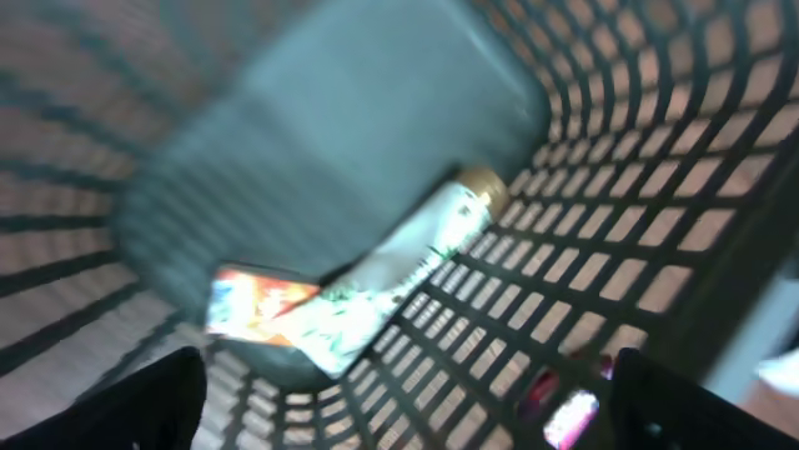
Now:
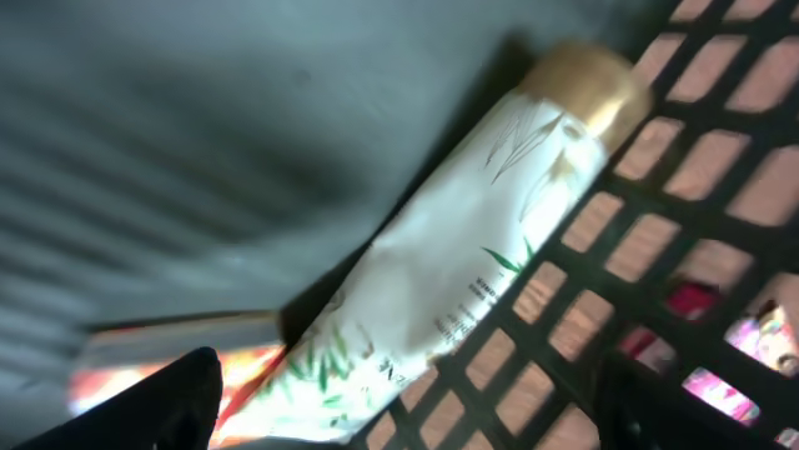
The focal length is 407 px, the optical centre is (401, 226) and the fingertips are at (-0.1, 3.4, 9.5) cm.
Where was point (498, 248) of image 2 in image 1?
[433, 244]
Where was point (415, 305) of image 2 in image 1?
[389, 274]
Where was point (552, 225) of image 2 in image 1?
[461, 238]
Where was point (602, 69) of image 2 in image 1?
[488, 175]
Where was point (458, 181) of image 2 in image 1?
[420, 217]
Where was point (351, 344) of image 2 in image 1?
[353, 287]
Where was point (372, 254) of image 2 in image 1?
[371, 254]
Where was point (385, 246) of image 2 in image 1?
[378, 250]
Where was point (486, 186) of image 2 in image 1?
[432, 219]
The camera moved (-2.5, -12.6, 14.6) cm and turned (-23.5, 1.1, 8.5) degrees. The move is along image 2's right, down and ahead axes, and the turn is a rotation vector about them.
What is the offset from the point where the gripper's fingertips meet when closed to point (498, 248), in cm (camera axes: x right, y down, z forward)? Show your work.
Match in image 1: (433, 244)
Lens distortion: small
Without the rotation = (433, 244) rotated by (23.5, -1.1, -8.5) degrees = (416, 66)
Disparity in y = 66 - 248 = -182 px
Pixels from centre = 66 - 226 = -160 px
Depth = (focal length * move down - pixels from centre * move ahead) / disparity = (407 * (-12.6) - (-160) * 14.6) / (-182) = (-5128.2 - (-2336)) / (-182) = -2792.2 / (-182) = 15.3 cm
Right of the camera = (x - centre x) * depth / focal length = (498 - 401) * 15.3 / 407 = 3.6 cm
Down from the camera = (y - centre y) * depth / focal length = (248 - 226) * 15.3 / 407 = 0.8 cm
Offset = (right, down, depth) - fingertips = (3.6, 0.8, 15.3) - (-0.1, 3.4, 9.5) = (3.7, -2.6, 5.8) cm
Between the fingers? no
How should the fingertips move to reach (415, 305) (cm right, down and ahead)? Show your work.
Match in image 1: (389, 274)
Lens distortion: small
Without the rotation = (389, 274) rotated by (23.5, -1.1, -8.5) degrees = (375, 106)
Disparity in y = 106 - 305 = -199 px
Pixels from centre = 106 - 226 = -120 px
Depth = (focal length * move down - pixels from centre * move ahead) / disparity = (407 * (-12.6) - (-120) * 14.6) / (-199) = (-5128.2 - (-1752)) / (-199) = -3376.2 / (-199) = 17.0 cm
Right of the camera = (x - centre x) * depth / focal length = (415 - 401) * 17.0 / 407 = 0.6 cm
Down from the camera = (y - centre y) * depth / focal length = (305 - 226) * 17.0 / 407 = 3.3 cm
Offset = (right, down, depth) - fingertips = (0.6, 3.3, 17.0) - (-0.1, 3.4, 9.5) = (0.7, -0.1, 7.5) cm
Between the fingers? no
